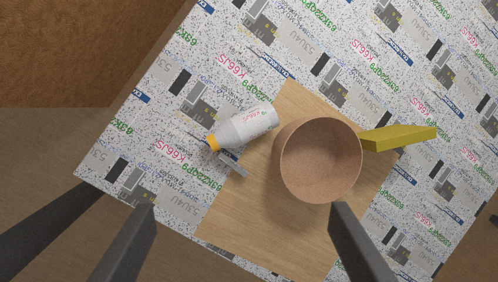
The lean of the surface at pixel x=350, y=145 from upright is 4°.
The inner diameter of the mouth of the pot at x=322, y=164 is 15cm.
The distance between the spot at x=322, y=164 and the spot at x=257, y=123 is 17cm.
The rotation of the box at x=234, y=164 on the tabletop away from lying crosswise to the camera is 40°.
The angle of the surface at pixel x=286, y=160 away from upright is 90°.
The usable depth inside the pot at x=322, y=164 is 7cm.
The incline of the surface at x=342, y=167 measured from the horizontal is 83°.
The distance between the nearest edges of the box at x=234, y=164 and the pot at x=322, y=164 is 5cm.
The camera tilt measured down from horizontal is 76°.
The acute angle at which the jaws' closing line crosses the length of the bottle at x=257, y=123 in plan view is 25°.
